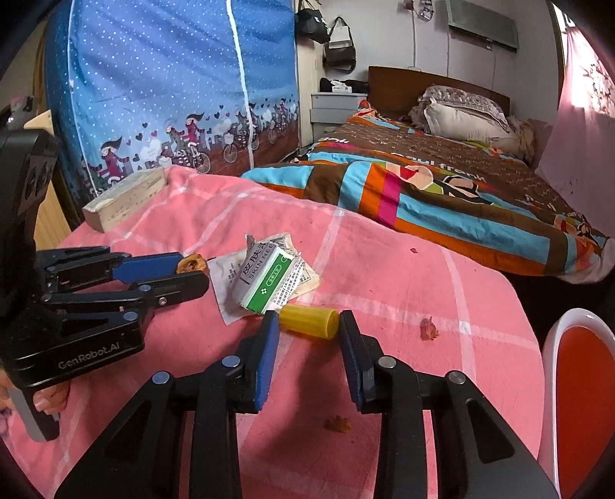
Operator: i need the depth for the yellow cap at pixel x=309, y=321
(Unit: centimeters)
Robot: 11.0 cm.
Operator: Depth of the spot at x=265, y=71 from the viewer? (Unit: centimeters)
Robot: 99.1 cm.
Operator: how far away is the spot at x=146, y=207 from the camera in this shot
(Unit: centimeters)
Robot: 24.3 cm.
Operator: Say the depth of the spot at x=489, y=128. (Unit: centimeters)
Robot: 113.3 cm.
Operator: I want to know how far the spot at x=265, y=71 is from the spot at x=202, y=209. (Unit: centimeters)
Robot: 123.1 cm.
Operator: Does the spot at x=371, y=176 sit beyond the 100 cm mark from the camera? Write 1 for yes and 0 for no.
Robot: 0
